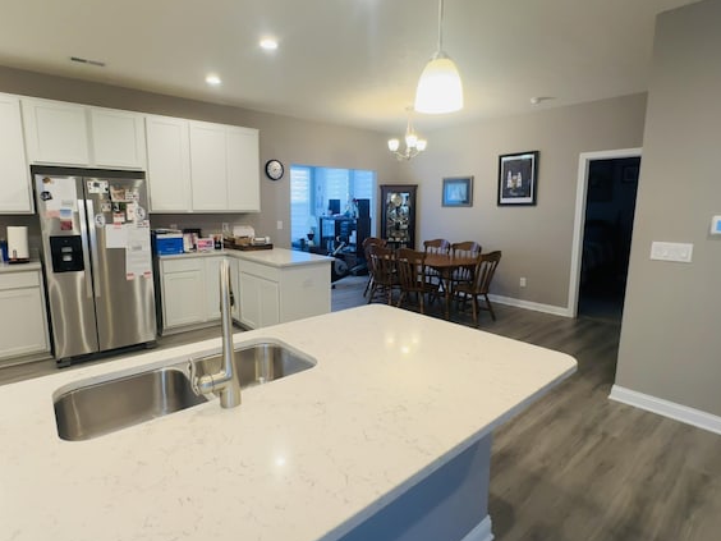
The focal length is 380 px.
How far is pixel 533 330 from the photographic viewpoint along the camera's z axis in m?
4.46

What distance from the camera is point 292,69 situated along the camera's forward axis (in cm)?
341

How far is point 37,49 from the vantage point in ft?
9.62

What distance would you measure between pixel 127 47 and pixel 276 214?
2693mm

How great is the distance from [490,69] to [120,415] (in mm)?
3762

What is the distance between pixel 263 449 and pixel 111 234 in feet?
10.9

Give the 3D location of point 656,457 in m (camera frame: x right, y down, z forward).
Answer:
(1.72, 1.09, 2.34)

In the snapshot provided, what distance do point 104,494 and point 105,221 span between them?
3.30 metres

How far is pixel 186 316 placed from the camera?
422 cm

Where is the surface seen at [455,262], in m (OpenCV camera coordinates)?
(1.15, -0.10, 4.69)

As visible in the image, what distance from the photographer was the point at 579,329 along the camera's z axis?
4.55 m

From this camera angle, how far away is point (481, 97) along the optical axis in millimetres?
4404

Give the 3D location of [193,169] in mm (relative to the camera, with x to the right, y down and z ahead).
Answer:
(-1888, -1144, 4235)

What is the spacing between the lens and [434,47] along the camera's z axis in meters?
2.97

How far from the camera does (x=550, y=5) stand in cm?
239

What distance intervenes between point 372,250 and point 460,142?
2308mm

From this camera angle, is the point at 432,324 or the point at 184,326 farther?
the point at 184,326

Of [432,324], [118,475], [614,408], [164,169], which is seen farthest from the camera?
[164,169]

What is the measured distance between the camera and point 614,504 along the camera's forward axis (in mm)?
1964

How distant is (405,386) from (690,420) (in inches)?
102

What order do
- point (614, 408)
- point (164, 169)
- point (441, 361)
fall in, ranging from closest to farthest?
point (441, 361)
point (614, 408)
point (164, 169)

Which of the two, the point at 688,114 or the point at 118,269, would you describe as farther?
the point at 118,269

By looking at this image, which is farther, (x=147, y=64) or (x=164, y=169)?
(x=164, y=169)
